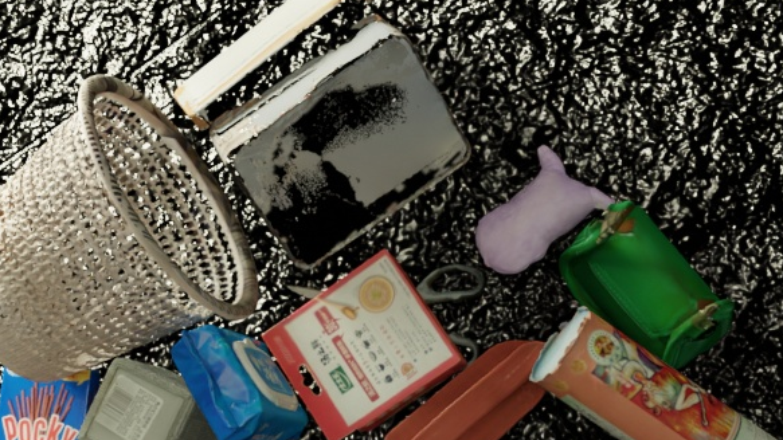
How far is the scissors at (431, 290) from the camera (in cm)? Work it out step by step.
Edges: (288, 284), (478, 356)
Actual size across the view ≈ 17.2 cm
Size in pixels = √((478 - 288)² + (356 - 284)²) = 203 px
Focal length ≈ 1230 px
Distance = focal length × actual size / size in pixels = 1230 × 17.2 / 203 = 104.2 cm
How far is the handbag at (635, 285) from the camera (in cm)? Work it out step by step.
Edges: (587, 224), (707, 351)
Actual size across the view ≈ 13.5 cm
Size in pixels = √((707 - 587)² + (351 - 224)²) = 175 px
Distance = focal length × actual size / size in pixels = 1230 × 13.5 / 175 = 94.9 cm
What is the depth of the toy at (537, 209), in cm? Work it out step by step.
Edges: (572, 178), (496, 272)
Actual size across the view ≈ 10.0 cm
Size in pixels = √((572 - 496)² + (272 - 178)²) = 121 px
Distance = focal length × actual size / size in pixels = 1230 × 10.0 / 121 = 101.7 cm
